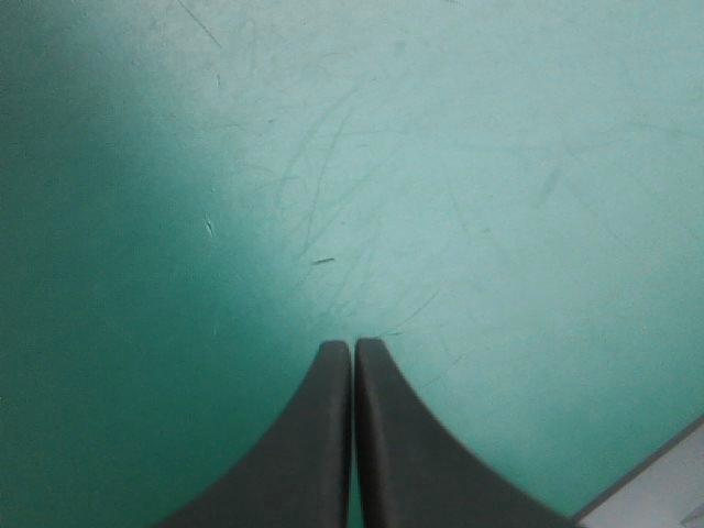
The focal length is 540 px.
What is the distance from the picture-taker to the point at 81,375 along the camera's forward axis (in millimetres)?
217

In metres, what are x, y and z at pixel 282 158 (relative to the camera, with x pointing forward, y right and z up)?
(0.238, -0.029, 0.034)

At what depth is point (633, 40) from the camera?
243mm

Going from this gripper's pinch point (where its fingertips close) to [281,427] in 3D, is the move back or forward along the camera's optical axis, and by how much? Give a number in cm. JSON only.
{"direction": "back", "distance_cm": 3.8}

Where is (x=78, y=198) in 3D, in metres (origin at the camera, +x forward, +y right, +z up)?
(0.238, -0.117, 0.017)

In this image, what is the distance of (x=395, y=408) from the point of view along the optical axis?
0.284ft

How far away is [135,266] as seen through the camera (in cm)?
22.8

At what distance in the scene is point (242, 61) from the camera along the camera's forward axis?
0.829ft

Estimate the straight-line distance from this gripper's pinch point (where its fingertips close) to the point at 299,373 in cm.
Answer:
9.7

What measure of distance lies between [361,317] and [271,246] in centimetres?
4.8

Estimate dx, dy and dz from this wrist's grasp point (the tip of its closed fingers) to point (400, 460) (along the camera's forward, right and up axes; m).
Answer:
(-0.048, 0.005, 0.002)

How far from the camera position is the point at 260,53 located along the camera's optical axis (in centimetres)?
25.3

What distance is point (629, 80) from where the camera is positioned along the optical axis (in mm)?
238

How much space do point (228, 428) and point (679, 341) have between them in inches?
6.85

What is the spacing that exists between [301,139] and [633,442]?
6.93 inches

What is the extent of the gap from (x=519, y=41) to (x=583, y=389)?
151mm

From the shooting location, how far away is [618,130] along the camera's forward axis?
0.762 ft

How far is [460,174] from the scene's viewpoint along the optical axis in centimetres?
23.2

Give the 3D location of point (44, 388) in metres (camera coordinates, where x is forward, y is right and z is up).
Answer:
(0.217, -0.119, -0.060)

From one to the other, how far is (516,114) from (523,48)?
0.033 metres

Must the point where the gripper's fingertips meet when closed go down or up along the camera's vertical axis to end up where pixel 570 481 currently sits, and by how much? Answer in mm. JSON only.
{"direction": "down", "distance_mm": 56}
